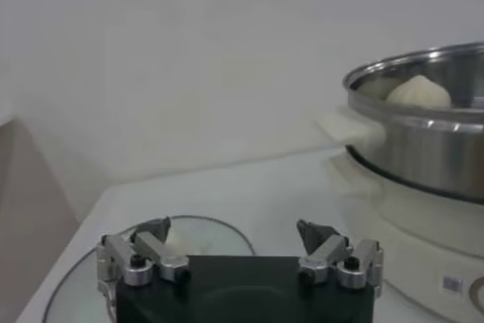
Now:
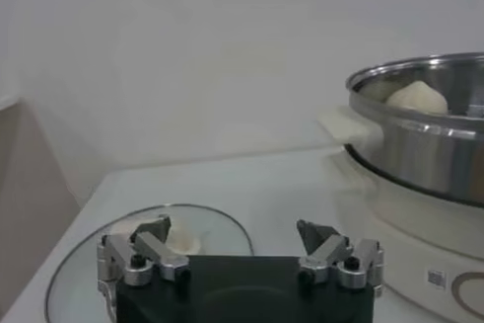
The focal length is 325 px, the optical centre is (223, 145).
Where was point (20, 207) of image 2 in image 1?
[19, 227]
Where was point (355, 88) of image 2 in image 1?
[352, 86]
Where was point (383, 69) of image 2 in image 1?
[381, 65]
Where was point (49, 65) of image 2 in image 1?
[41, 81]
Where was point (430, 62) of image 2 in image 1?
[429, 56]
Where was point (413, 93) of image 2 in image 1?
[414, 88]
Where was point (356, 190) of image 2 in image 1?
[360, 193]
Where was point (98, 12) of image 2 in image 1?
[87, 25]
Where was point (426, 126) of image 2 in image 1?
[430, 122]
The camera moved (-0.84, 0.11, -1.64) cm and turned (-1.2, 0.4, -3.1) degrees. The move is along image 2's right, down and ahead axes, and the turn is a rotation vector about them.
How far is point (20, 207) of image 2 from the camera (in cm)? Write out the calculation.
Same point in image 1: (19, 227)
Lens distortion: small
With the camera's turn undone = (19, 227) rotated by (1.2, -0.4, 3.1) degrees = (13, 209)
Parallax in x = 13 - 20 = -7 px, too small to triangulate
Depth by eye ~ 86.2 cm
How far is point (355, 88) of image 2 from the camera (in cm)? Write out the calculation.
Same point in image 1: (352, 86)
Lens distortion: small
With the camera's turn undone = (352, 86) rotated by (1.2, -0.4, 3.1) degrees = (353, 86)
Parallax in x = 353 - 355 = -2 px, too small to triangulate
Depth by eye ~ 39.6 cm
